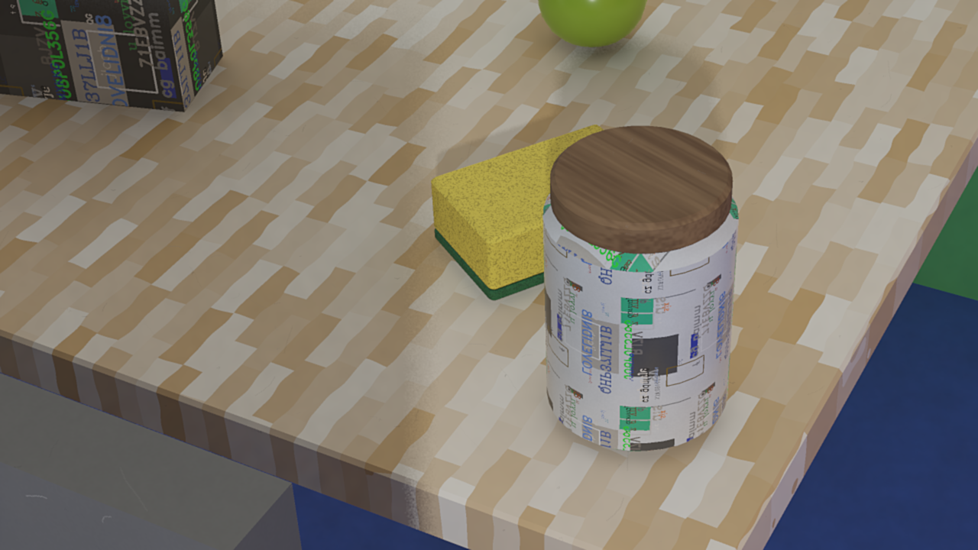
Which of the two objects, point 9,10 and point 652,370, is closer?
point 652,370

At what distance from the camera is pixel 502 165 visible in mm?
859

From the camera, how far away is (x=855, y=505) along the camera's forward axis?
73.42 inches

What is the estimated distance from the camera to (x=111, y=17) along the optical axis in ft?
3.113

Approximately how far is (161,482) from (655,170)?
1.331 ft

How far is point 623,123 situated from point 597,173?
25.8 centimetres

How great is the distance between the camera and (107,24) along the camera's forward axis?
0.952 m

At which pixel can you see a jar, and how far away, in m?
[639,286], 0.684 m

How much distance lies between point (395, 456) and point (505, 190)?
15.8cm

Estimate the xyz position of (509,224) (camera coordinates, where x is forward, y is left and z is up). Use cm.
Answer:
(81.9, -1.0, 2.4)

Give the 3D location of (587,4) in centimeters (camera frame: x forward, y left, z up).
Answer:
(97.9, -5.6, 15.3)

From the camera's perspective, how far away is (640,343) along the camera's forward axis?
702 millimetres

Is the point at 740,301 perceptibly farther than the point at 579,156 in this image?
Yes

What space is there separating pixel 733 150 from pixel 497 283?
17.7 cm

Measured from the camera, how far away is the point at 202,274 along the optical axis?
2.815 feet

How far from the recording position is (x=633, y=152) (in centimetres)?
71.1

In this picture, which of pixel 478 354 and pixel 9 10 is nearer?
pixel 478 354

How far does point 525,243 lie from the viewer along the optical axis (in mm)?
821
